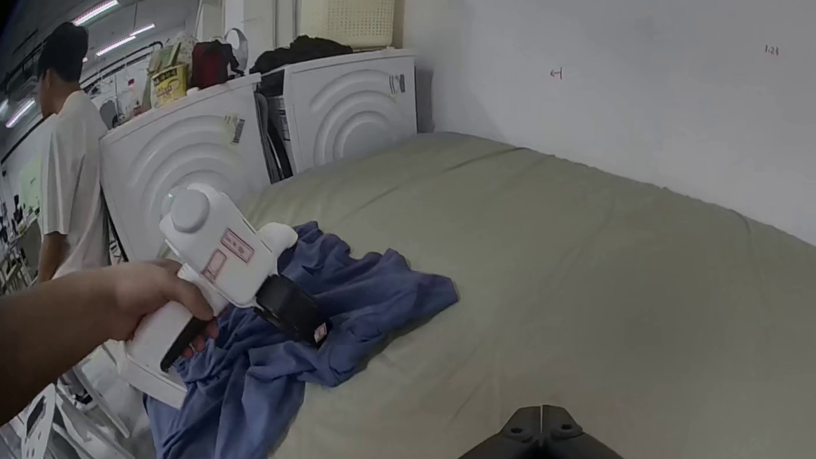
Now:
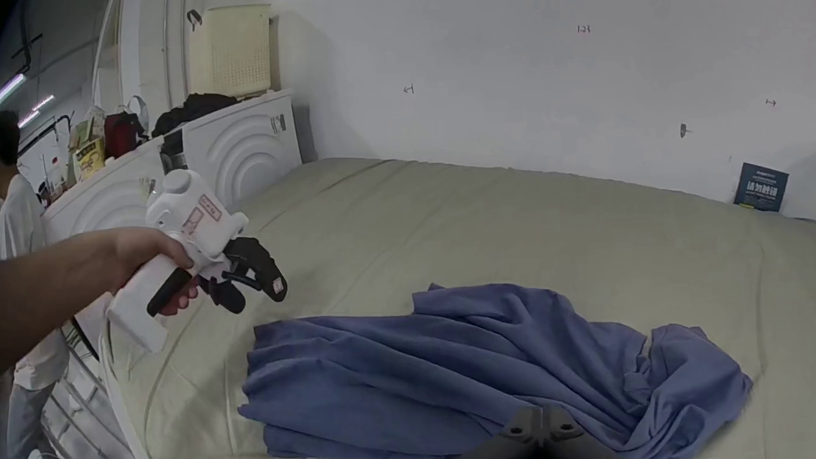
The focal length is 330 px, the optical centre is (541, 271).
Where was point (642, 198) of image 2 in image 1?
[811, 261]
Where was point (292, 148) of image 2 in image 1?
[408, 114]
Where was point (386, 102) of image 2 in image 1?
[526, 84]
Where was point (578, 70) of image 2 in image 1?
[759, 95]
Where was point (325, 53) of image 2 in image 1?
[459, 18]
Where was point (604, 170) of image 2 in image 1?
[764, 213]
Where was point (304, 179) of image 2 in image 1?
[418, 152]
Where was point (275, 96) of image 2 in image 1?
[395, 54]
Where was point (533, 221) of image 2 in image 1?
[717, 273]
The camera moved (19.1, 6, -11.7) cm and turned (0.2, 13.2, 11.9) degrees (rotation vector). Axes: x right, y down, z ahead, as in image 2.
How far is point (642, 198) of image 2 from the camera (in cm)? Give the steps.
Same point in image 1: (811, 261)
Lens distortion: too large to triangulate
Depth ~ 85.9 cm
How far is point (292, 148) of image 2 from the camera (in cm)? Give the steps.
Same point in image 1: (408, 114)
Lens distortion: too large to triangulate
Depth ~ 114.5 cm
